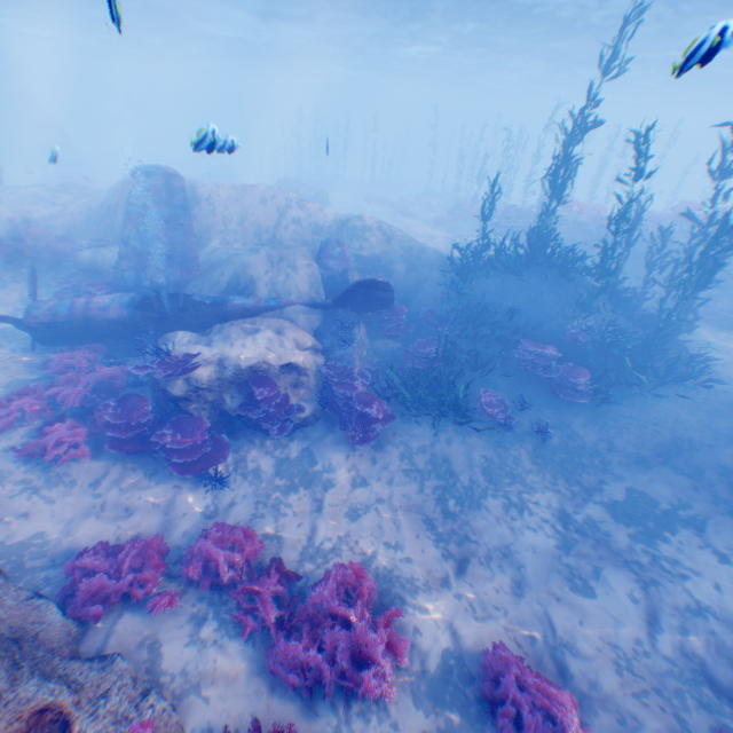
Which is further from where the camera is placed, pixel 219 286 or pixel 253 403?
pixel 219 286

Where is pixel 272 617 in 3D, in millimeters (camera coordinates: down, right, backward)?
(3834, -1441, -5590)

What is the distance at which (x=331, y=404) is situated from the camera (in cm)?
1029

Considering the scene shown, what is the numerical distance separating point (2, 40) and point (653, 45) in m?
77.8

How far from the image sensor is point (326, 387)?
1028 cm

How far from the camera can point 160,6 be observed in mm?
28188

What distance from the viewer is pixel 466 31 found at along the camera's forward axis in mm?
27391

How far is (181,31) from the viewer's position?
35.7 metres

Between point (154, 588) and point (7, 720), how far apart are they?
2569 mm

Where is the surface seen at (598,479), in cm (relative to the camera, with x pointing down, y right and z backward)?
(259, 532, -841)

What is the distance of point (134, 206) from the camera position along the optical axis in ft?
43.0

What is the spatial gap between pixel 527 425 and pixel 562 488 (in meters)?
1.93

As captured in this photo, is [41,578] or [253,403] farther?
[253,403]

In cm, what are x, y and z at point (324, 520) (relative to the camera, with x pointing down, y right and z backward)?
(342, -93, -813)

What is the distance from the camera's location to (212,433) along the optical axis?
361 inches

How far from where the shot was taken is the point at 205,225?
15.4 meters

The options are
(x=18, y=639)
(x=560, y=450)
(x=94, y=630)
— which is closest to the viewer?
(x=18, y=639)

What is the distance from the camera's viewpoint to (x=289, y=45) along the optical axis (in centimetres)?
3725

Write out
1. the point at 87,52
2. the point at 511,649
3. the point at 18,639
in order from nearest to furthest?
the point at 18,639
the point at 511,649
the point at 87,52

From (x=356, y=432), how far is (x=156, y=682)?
5.88 metres

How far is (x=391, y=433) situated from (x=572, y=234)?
18337mm

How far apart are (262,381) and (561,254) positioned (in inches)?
390

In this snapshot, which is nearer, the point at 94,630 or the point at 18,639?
the point at 18,639
